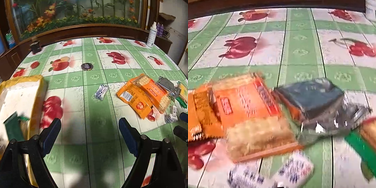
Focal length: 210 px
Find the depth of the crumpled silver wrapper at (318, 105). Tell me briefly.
About 18.2cm from the camera.
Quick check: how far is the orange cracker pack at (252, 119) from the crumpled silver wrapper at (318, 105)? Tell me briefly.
Close to 5.9cm.
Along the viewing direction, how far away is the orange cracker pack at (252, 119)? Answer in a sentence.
It's 17.8cm away.
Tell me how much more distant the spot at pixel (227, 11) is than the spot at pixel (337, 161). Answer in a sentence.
The spot at pixel (227, 11) is farther by 97.6cm.
